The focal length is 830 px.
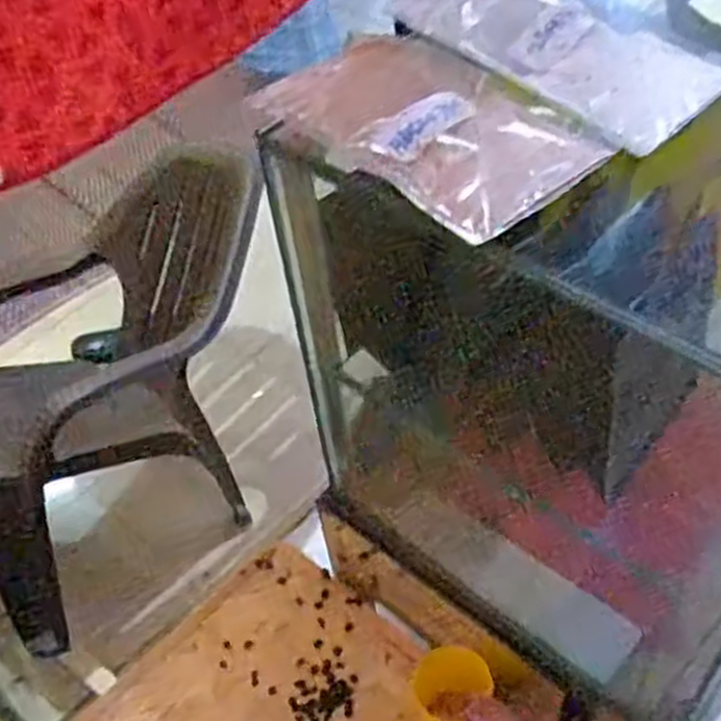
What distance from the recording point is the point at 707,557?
2.192 feet

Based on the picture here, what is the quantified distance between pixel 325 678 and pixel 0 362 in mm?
1641

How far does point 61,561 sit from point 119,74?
1.091 meters

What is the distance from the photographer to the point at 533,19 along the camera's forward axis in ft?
1.717

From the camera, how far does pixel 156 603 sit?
5.637 ft

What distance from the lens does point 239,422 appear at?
6.351 ft

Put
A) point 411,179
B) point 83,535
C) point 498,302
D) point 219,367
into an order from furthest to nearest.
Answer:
point 219,367, point 83,535, point 498,302, point 411,179

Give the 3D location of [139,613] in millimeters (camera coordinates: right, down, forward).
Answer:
(-467, 535, 1710)

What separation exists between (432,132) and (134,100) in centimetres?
68.5

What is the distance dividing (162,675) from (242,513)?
88.5cm

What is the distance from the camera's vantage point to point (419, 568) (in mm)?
734

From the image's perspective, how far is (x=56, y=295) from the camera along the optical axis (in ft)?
7.419

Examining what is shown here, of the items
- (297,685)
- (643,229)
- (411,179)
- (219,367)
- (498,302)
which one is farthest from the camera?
(219,367)

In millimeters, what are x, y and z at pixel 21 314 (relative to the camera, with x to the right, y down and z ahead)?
(-882, -113, 2204)

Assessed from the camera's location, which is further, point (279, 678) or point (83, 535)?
point (83, 535)

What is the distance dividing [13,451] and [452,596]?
93.7 centimetres

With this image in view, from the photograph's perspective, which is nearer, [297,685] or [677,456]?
[677,456]

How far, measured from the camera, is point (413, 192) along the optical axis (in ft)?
1.501

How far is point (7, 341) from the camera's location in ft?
7.110

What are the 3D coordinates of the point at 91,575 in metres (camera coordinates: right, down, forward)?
(-0.567, 0.456, 1.720)

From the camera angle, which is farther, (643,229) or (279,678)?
(279,678)

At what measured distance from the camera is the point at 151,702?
2.677 ft

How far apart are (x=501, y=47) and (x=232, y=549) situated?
1.379 metres
